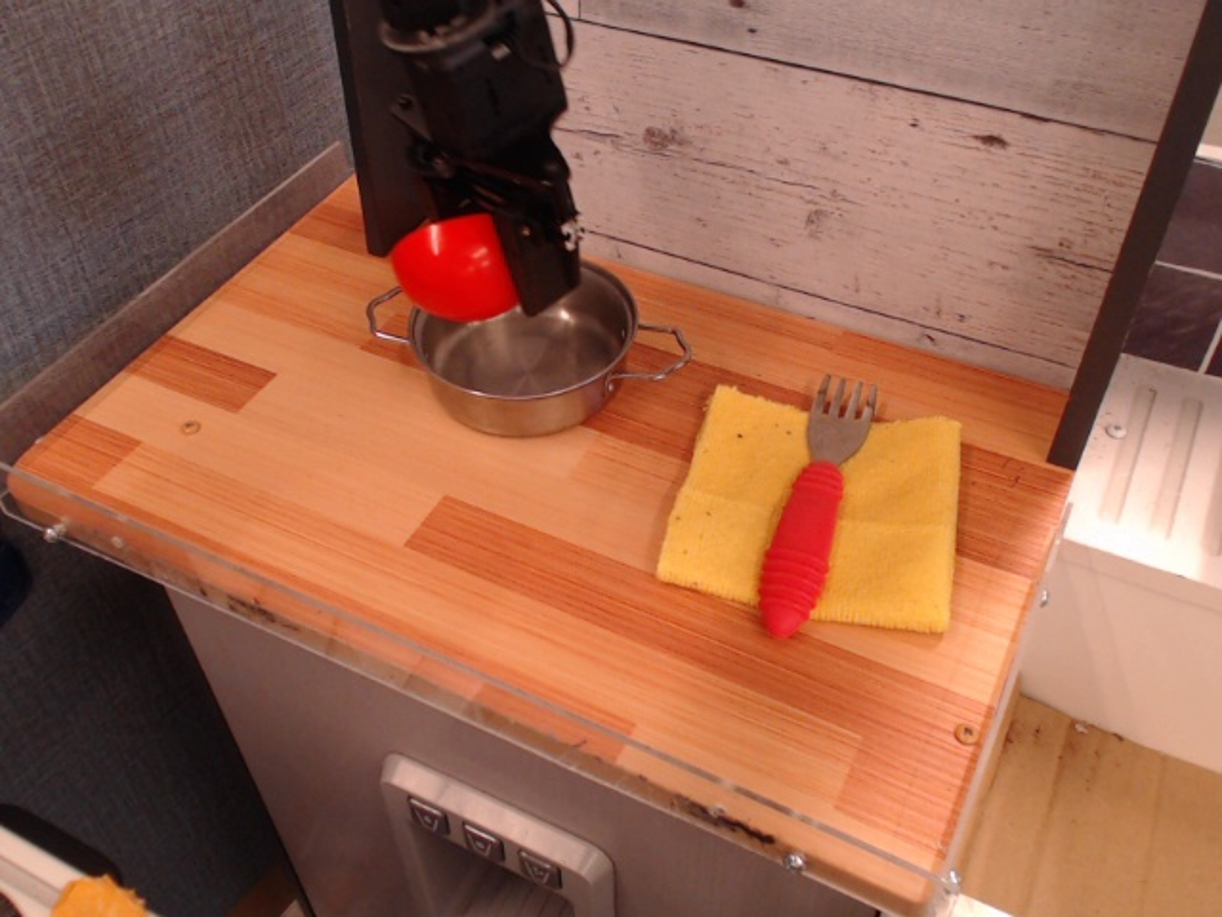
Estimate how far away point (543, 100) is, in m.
0.42
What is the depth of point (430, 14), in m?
0.39
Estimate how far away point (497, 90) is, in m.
0.41
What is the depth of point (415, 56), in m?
0.39
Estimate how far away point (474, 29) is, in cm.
38.6
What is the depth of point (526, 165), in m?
0.40
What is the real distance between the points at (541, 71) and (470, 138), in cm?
3.7
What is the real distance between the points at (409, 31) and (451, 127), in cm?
3.6
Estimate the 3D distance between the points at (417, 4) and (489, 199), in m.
0.08
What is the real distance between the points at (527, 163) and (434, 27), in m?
0.05
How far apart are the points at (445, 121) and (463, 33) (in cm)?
3.7
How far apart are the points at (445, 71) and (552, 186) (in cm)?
5.2
